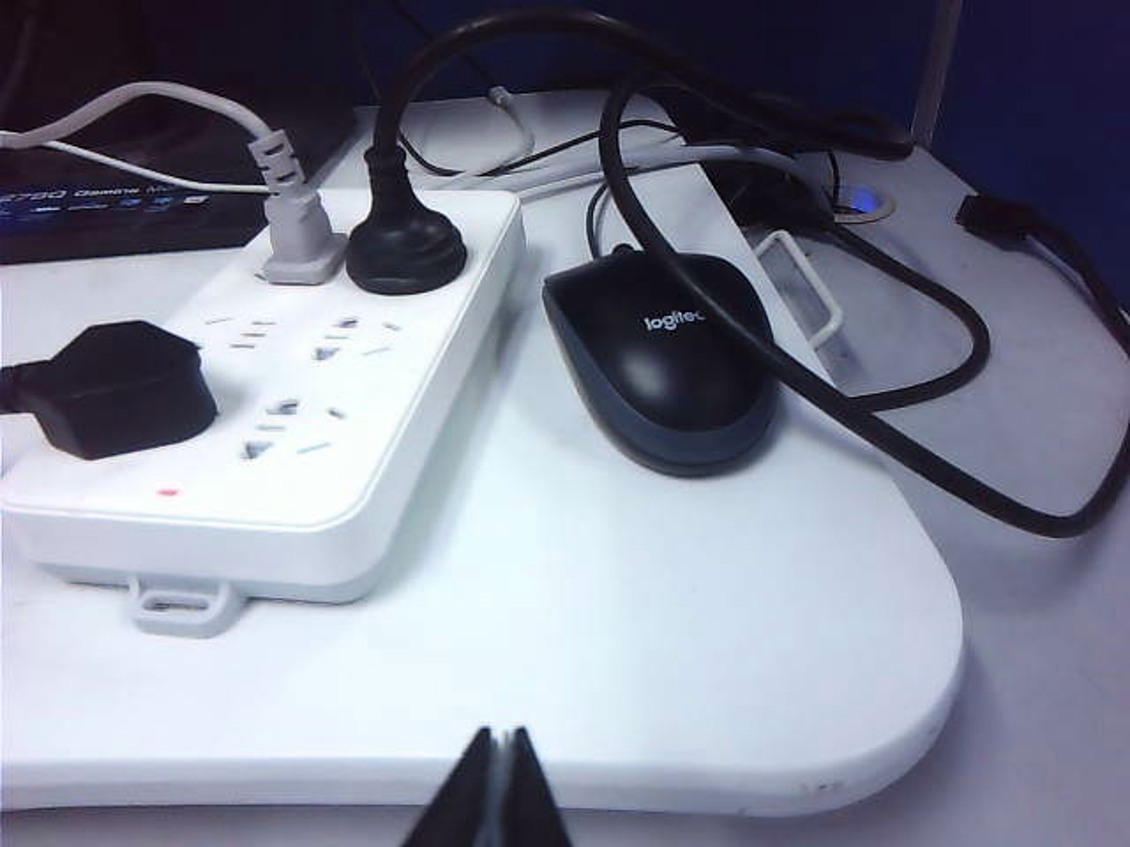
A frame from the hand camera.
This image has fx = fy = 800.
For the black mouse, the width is 1.6 inches.
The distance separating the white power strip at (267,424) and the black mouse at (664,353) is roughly 4.0 inches.
